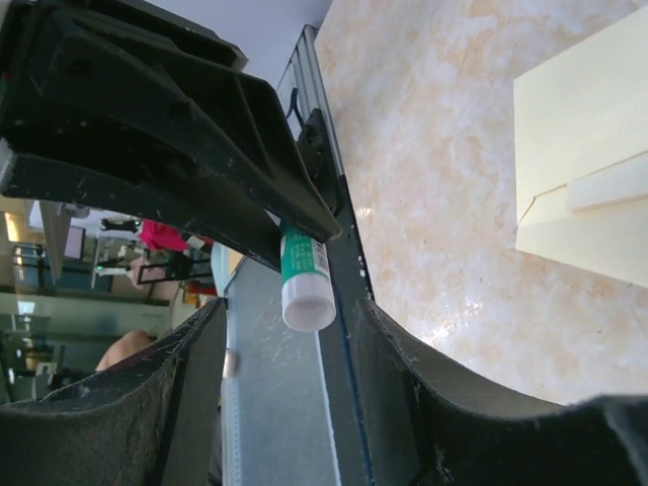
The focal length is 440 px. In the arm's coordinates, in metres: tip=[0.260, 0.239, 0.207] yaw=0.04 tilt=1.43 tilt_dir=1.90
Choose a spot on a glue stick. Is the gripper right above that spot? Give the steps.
Glue stick: at (307, 282)
Going straight down, the gripper lands at: (332, 311)
Offset right in the picture ≈ -0.006 m
Offset up in the picture ≈ 0.010 m
Picture right, in the arm's axes = (cos(yaw), sin(yaw)) = (cos(0.04), sin(0.04)) = (0.999, 0.040)
Picture up, in the arm's axes = (-sin(yaw), cos(yaw)) = (-0.040, 0.999)
Move = offset right × picture right + offset up × picture up = -0.006 × (0.999, 0.040) + 0.010 × (-0.040, 0.999) = (-0.006, 0.010) m
New position = tip + move = (0.260, 0.239) + (-0.006, 0.010) = (0.254, 0.249) m
Distance to move = √((-0.006)² + 0.010²) = 0.012 m
Lined up (within 0.02 m)? 0.012 < 0.02, so yes
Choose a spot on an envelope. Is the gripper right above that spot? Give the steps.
Envelope: at (623, 105)
Going straight down, the gripper lands at: (332, 311)
Offset right in the picture ≈ 0.034 m
Offset up in the picture ≈ 0.129 m
Picture right, in the arm's axes = (cos(yaw), sin(yaw)) = (cos(0.04), sin(0.04)) = (0.999, 0.040)
Picture up, in the arm's axes = (-sin(yaw), cos(yaw)) = (-0.040, 0.999)
Move = offset right × picture right + offset up × picture up = 0.034 × (0.999, 0.040) + 0.129 × (-0.040, 0.999) = (0.029, 0.130) m
New position = tip + move = (0.260, 0.239) + (0.029, 0.130) = (0.289, 0.369) m
Distance to move = √(0.029² + 0.130²) = 0.133 m
Lined up (within 0.02 m)? 0.133 ≥ 0.02, so no
